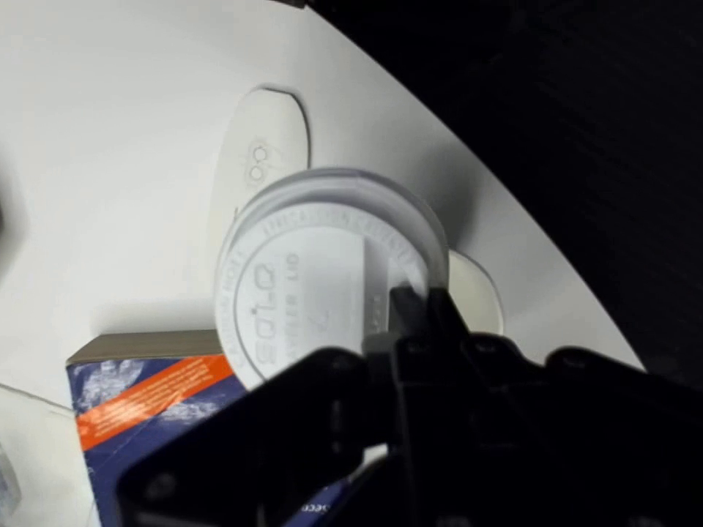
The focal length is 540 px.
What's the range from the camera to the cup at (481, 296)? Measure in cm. 25.1 cm
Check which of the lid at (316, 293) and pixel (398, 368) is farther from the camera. the lid at (316, 293)
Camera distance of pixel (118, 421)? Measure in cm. 36.0 cm
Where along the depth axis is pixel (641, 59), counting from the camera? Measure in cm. 110.0 cm
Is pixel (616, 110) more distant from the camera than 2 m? no
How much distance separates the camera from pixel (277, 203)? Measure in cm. 18.4 cm
